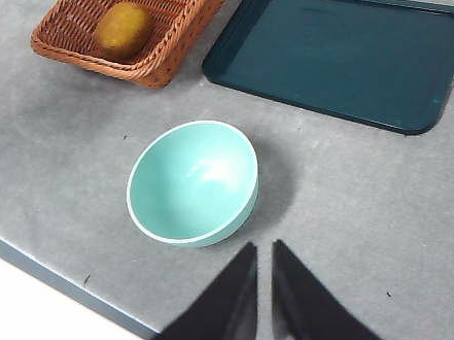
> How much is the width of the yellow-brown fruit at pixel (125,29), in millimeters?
73 mm
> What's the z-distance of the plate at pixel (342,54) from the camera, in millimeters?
504 mm
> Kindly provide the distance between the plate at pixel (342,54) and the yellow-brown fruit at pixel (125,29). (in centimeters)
25.1 cm
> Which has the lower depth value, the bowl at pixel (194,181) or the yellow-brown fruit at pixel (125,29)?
the bowl
